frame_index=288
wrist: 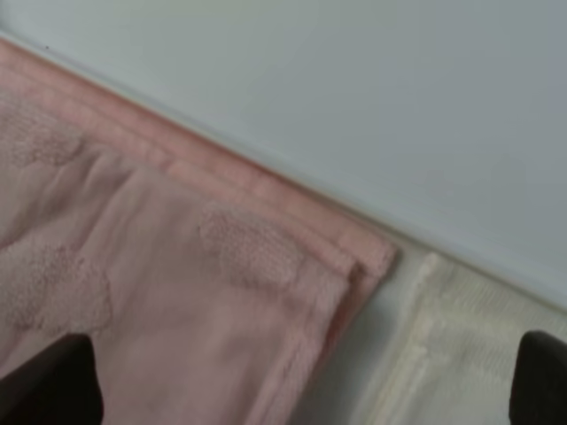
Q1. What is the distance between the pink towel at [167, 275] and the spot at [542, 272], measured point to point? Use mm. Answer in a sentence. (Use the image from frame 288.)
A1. distance from the pink towel at [167, 275] to the spot at [542, 272] is roughly 130 mm

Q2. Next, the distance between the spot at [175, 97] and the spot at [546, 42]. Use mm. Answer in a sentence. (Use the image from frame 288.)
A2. The distance of the spot at [175, 97] from the spot at [546, 42] is about 143 mm.

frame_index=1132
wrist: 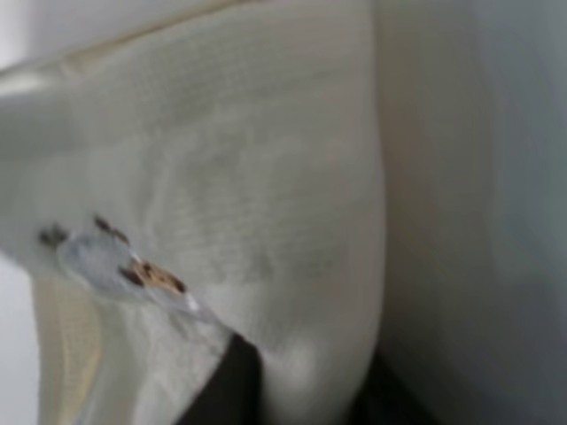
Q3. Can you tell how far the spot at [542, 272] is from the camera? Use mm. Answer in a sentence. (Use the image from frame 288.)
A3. The distance between the lens and the spot at [542, 272] is 188 mm.

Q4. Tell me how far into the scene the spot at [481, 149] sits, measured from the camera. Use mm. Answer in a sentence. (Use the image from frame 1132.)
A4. The distance from the camera to the spot at [481, 149] is 95 mm.

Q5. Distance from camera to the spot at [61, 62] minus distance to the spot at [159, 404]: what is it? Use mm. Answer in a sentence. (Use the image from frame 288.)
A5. The depth gap between the spot at [159, 404] and the farther spot at [61, 62] is 33 mm.

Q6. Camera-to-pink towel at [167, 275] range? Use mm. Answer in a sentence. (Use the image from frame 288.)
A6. Relative to the camera, the pink towel at [167, 275] sits at a depth of 192 mm.

